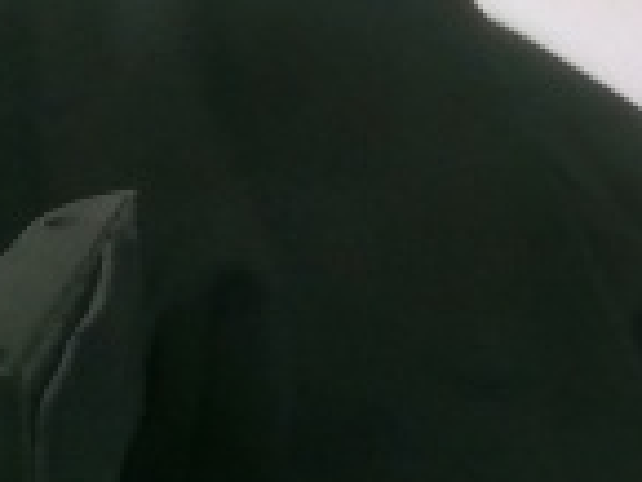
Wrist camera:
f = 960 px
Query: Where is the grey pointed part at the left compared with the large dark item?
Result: The grey pointed part is in front of the large dark item.
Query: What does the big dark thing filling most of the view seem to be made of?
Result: It seems to be made of fabric.
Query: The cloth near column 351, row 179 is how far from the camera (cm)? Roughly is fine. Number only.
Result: 21
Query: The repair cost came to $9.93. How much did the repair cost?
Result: The repair cost $9.93.
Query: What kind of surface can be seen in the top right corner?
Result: a plain whitish surface
